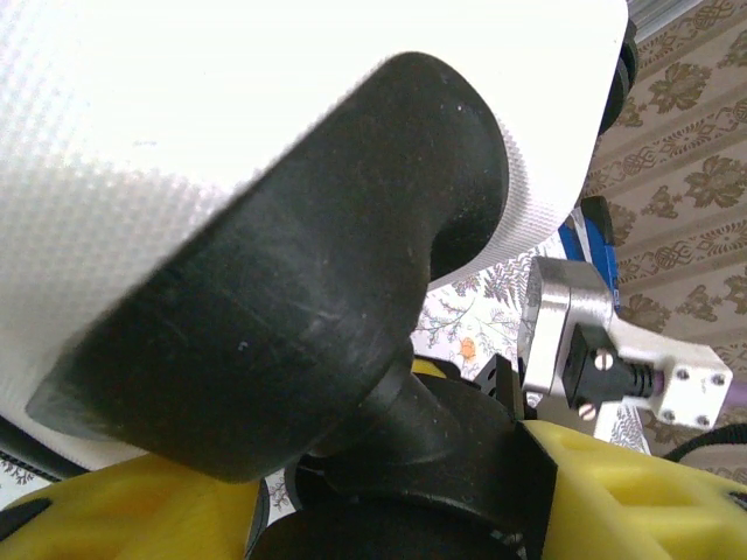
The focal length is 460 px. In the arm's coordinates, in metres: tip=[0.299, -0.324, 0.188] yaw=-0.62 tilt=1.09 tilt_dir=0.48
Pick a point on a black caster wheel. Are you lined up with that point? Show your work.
Black caster wheel: at (397, 466)
Where the gripper would land if lowered straight down: (386, 447)
Gap right in the picture ~ -0.012 m (measured in the arm's xy plane; from this camera angle, the point appears right of the landing spot)
Gap up in the picture ~ -0.005 m
Picture right, in the arm's axes = (cos(yaw), sin(yaw)) = (cos(-0.62), sin(-0.62)) = (0.814, -0.581)
Picture up, in the arm's axes = (-sin(yaw), cos(yaw)) = (0.581, 0.814)
Move = gap right * picture right + gap up * picture up = -0.012 * (0.814, -0.581) + (-0.005) * (0.581, 0.814) = (-0.013, 0.003) m
Goal = tip + move = (0.299, -0.324) + (-0.013, 0.003) = (0.286, -0.321) m
Distance to move = sqrt((-0.013)**2 + 0.003**2) = 0.013 m
Lined up (within 0.02 m)? 0.013 < 0.02, so yes
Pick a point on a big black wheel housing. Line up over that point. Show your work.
Big black wheel housing: at (292, 280)
Where the gripper would land if lowered straight down: (386, 447)
Gap right in the picture ~ -0.046 m
Gap up in the picture ~ 0.010 m
Picture right, in the arm's axes = (cos(yaw), sin(yaw)) = (cos(-0.62), sin(-0.62)) = (0.814, -0.581)
Picture up, in the arm's axes = (-sin(yaw), cos(yaw)) = (0.581, 0.814)
Move = gap right * picture right + gap up * picture up = -0.046 * (0.814, -0.581) + 0.010 * (0.581, 0.814) = (-0.032, 0.035) m
Goal = tip + move = (0.299, -0.324) + (-0.032, 0.035) = (0.267, -0.289) m
Distance to move = sqrt((-0.032)**2 + 0.035**2) = 0.047 m
Lined up before the move (within 0.02 m)? 0.047 >= 0.02, so no
